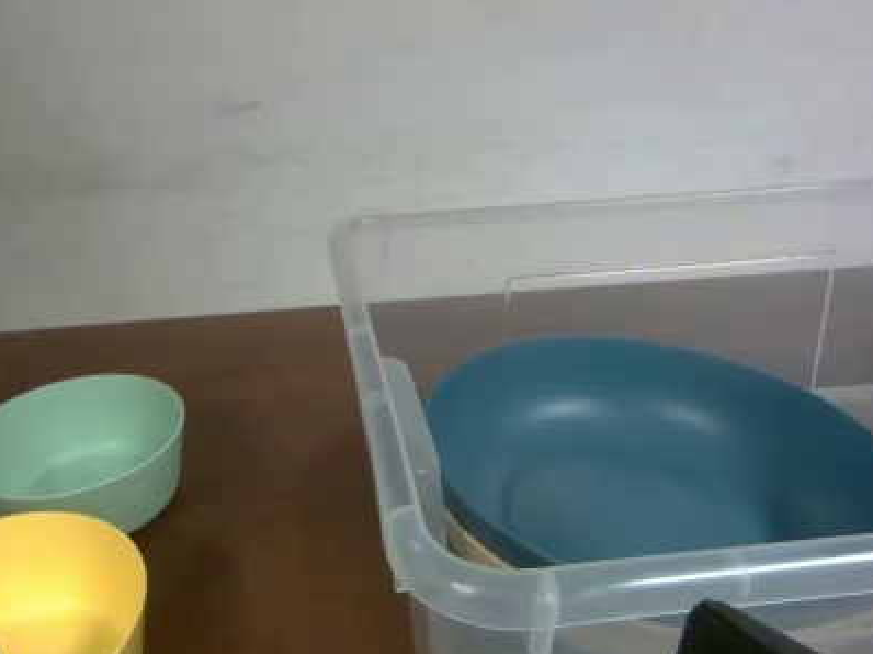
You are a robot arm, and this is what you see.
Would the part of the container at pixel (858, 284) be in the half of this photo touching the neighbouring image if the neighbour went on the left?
no
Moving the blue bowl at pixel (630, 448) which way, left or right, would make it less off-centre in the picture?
left
